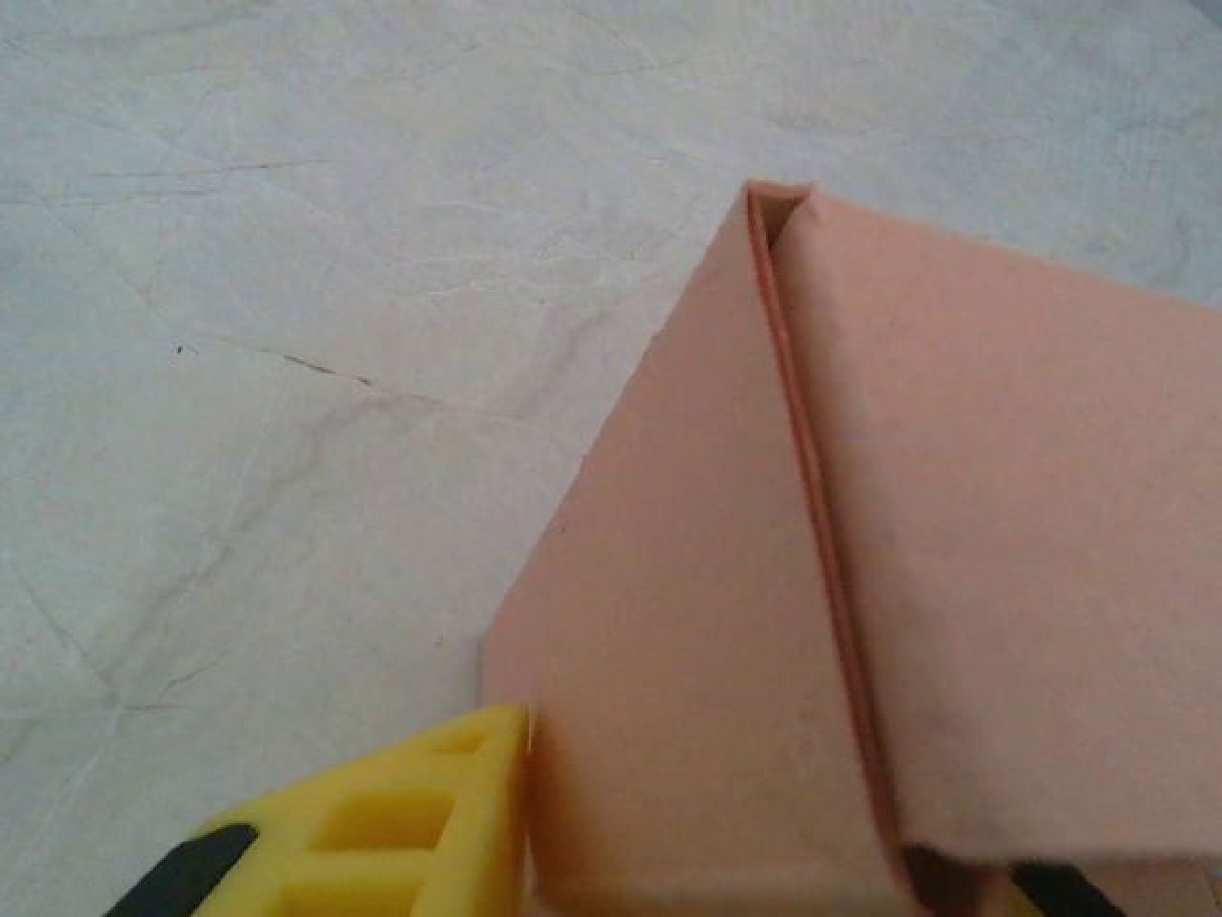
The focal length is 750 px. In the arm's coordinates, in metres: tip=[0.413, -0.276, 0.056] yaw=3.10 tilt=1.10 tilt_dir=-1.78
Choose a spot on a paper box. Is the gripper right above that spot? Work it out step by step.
Paper box: pixel (867, 593)
Spot straight below the gripper: (606, 744)
Offset right in the image ≈ -0.004 m
Offset up in the image ≈ -0.006 m (measured in the arm's xy plane; from this camera angle, the point appears above the landing spot)
Image right, in the arm's axes = (cos(yaw), sin(yaw)) = (cos(3.10), sin(3.10)) = (-0.999, 0.042)
Image up, in the arm's axes = (-sin(yaw), cos(yaw)) = (-0.042, -0.999)
Move = offset right × image right + offset up × image up = -0.004 × (-0.999, 0.042) + (-0.006) × (-0.042, -0.999) = (0.004, 0.006) m
Target = tip + move = (0.413, -0.276) + (0.004, 0.006) = (0.417, -0.270) m
Distance to move = √(0.004² + 0.006²) = 0.007 m
Lined up (within 0.02 m)? 0.007 < 0.02, so yes
